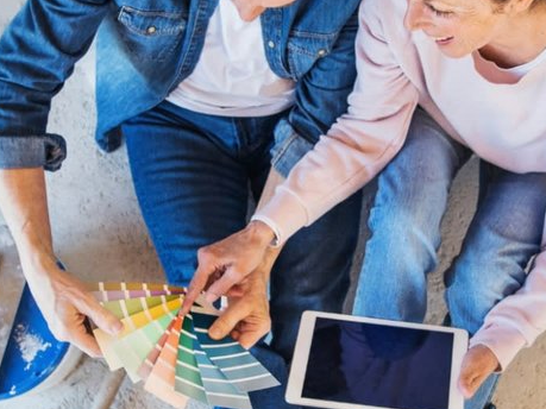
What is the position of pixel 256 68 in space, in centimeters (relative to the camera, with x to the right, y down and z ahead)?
(-2, -19, 139)

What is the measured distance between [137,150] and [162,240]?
0.14 metres

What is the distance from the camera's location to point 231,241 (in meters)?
1.34

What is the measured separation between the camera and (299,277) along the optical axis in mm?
1439

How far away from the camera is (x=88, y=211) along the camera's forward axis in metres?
1.72

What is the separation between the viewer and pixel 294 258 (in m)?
1.44

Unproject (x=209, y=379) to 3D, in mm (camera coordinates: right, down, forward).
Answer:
(-82, 237, 1339)

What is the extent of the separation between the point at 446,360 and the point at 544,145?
311 millimetres

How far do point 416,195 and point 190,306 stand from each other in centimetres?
35

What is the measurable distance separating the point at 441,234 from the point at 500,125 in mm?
387

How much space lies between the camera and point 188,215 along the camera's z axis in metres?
1.44

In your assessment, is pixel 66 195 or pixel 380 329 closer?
pixel 380 329

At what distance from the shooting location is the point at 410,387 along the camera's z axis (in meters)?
1.25

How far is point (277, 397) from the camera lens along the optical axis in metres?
1.44

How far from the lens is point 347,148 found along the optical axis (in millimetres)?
1342

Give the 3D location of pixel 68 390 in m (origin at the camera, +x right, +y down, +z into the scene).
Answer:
(-0.33, 0.31, 1.67)

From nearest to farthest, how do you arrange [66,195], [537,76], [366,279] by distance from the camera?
[537,76] < [366,279] < [66,195]

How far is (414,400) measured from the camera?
1.25m

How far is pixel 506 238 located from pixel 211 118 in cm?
48

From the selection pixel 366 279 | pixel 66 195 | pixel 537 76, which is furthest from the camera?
pixel 66 195

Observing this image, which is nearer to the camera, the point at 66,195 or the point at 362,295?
the point at 362,295

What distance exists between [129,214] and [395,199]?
0.54 meters
